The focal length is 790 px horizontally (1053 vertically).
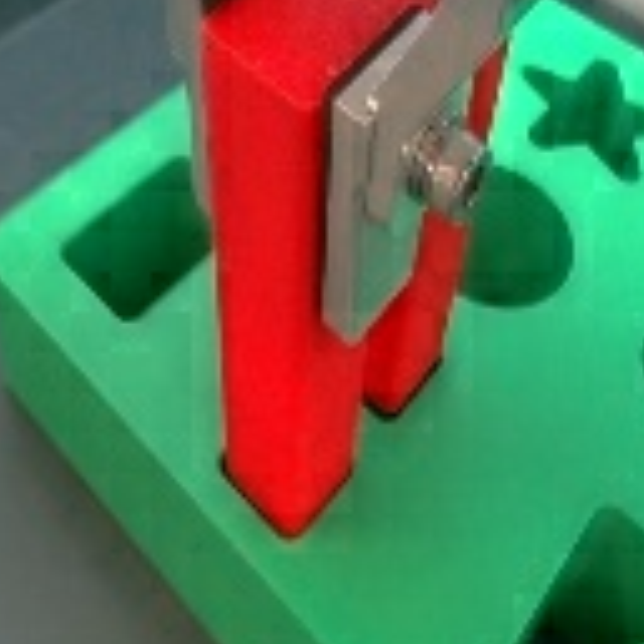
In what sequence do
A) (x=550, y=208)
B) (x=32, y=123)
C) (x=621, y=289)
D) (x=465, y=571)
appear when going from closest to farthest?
(x=465, y=571) → (x=621, y=289) → (x=550, y=208) → (x=32, y=123)

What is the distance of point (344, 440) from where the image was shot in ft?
0.61

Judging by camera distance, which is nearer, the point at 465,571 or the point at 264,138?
the point at 264,138

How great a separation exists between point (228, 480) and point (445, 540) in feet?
0.18

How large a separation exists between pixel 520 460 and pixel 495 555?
24 mm

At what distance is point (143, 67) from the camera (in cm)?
37.1

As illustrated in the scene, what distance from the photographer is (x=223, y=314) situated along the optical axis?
0.530 feet

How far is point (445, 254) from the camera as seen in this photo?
0.19 meters

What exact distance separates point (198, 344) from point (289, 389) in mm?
64

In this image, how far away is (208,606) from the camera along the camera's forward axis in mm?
212

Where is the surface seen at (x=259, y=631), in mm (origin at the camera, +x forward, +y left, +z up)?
(195, 16, -59)

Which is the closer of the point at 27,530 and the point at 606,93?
the point at 27,530

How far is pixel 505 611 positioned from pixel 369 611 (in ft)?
0.10

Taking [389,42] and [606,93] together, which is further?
[606,93]

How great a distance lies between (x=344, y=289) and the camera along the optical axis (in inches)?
5.35

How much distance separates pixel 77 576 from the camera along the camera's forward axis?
0.23 metres

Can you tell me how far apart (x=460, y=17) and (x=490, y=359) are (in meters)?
0.12

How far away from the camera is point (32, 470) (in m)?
0.25

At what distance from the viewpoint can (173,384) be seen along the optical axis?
20.9cm

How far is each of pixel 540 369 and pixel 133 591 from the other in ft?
0.42

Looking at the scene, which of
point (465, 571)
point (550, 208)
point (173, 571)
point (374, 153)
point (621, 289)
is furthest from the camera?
point (550, 208)

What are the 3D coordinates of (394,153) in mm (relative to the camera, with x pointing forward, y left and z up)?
(117, -10, 18)

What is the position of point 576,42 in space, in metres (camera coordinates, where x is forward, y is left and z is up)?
(0.315, -0.097, 0.080)
